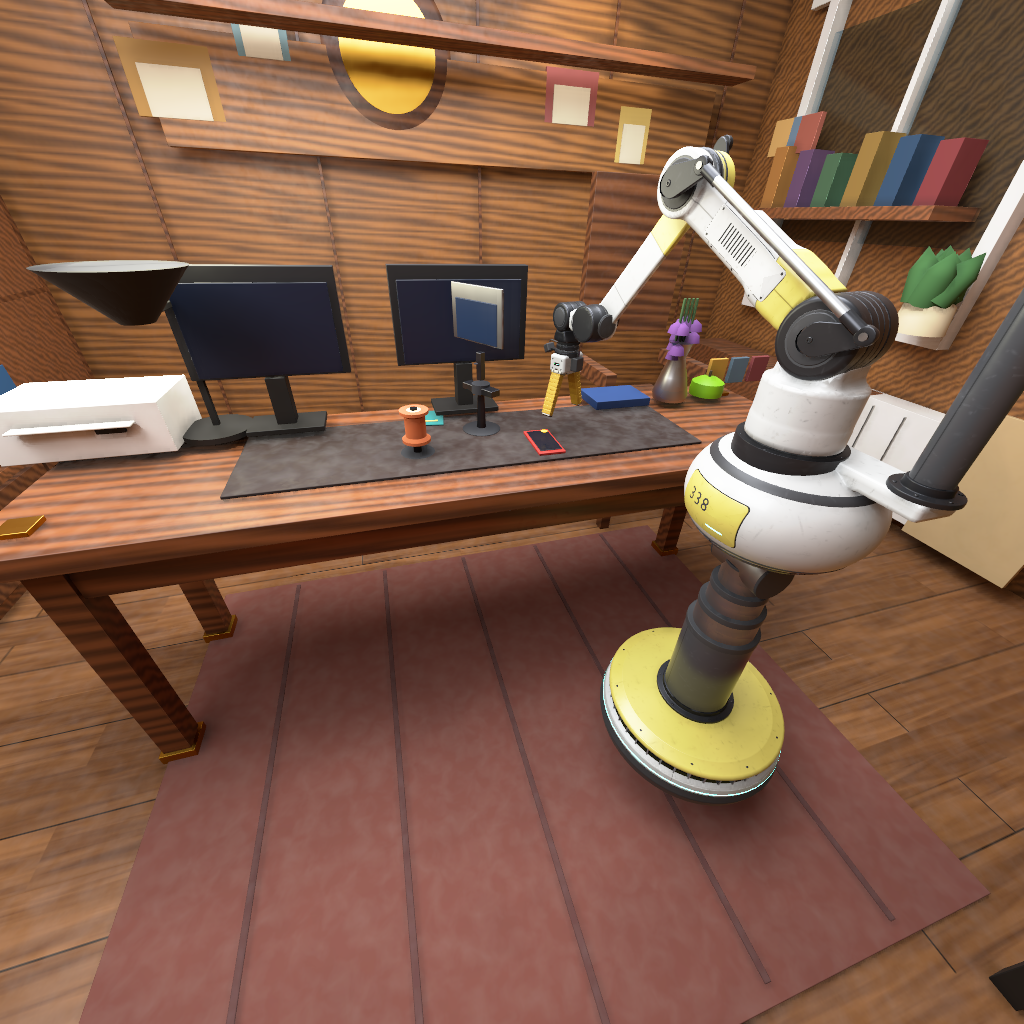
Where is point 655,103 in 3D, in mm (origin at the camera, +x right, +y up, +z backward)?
(816, 2322, -2459)

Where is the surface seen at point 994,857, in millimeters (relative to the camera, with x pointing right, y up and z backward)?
(1227, -879, -1100)

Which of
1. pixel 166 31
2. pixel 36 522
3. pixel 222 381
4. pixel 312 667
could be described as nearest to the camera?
pixel 36 522

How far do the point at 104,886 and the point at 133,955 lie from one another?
0.191 meters

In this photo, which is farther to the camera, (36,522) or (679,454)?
(679,454)

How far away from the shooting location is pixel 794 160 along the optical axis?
2.416 meters

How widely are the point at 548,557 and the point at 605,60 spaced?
2.394 meters

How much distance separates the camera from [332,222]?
2419 millimetres

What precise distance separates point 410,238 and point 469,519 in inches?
88.90

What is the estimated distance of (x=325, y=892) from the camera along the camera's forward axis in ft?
3.292

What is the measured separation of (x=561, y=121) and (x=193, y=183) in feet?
6.398

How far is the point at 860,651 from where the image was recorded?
5.333 ft

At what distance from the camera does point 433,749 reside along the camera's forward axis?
127.9 cm

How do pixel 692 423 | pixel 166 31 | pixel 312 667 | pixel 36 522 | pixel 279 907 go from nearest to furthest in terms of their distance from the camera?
pixel 36 522, pixel 279 907, pixel 692 423, pixel 312 667, pixel 166 31

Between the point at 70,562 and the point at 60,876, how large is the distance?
0.828 meters

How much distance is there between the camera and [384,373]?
9.635 feet

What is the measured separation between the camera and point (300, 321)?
43.35 inches

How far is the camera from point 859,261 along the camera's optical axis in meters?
2.320

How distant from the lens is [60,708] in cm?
136.2

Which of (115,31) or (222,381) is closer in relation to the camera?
(115,31)

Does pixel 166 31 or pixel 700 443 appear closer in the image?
pixel 700 443

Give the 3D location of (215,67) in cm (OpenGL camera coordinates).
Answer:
(-132.2, 198.2, -192.8)

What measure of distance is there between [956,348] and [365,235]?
9.993 ft
